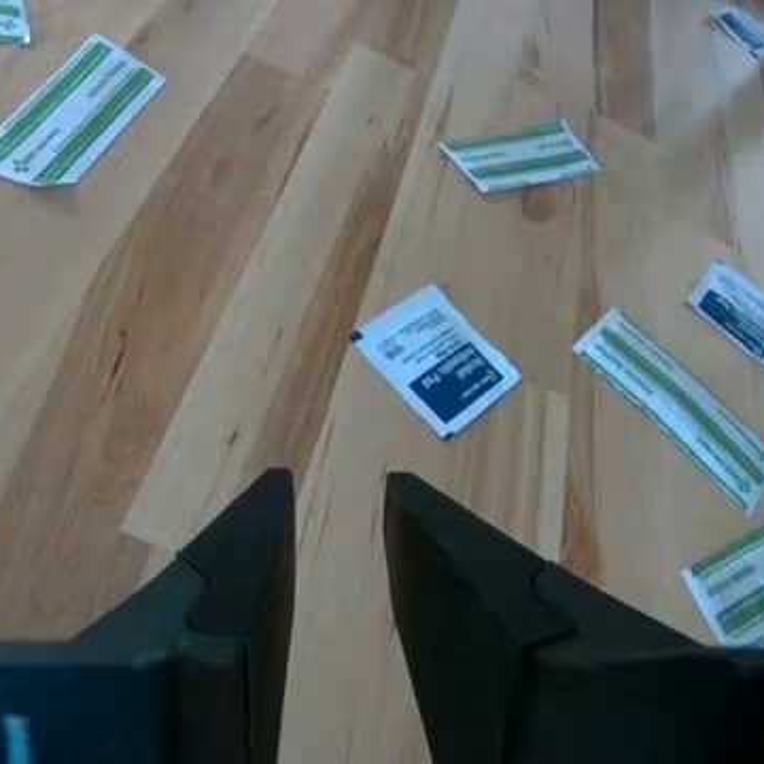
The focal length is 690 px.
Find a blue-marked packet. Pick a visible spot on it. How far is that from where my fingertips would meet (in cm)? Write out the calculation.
Where the fingertips would meet: pixel (352, 508), depth ≈ 11.0 cm
Blue-marked packet: pixel (423, 346), depth ≈ 25.3 cm
Forward = object depth - fingertip depth = 25.3 - 11.0 = 14.3 cm
Right of the fingertips ≈ 3.9 cm
Down from the fingertips ≈ -3.4 cm
Distance = √(forward² + right² + down²) = √(14.3² + 3.9² + (-3.4)²) = 15.2 cm
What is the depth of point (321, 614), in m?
0.190
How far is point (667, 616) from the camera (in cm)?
22.2
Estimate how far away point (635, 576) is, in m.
0.227
